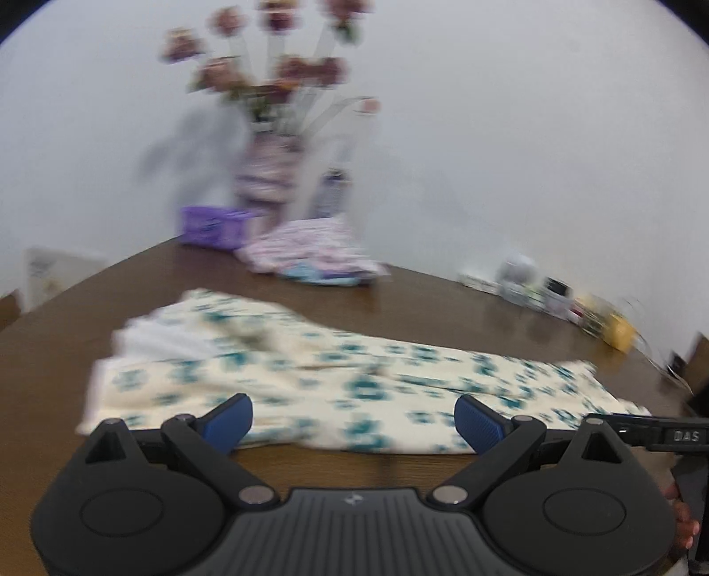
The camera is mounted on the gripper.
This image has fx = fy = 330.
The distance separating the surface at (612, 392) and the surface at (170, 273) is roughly 698 millimeters.
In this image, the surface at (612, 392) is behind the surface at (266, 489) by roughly 351 millimeters.
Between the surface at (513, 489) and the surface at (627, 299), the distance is 1289 millimeters.
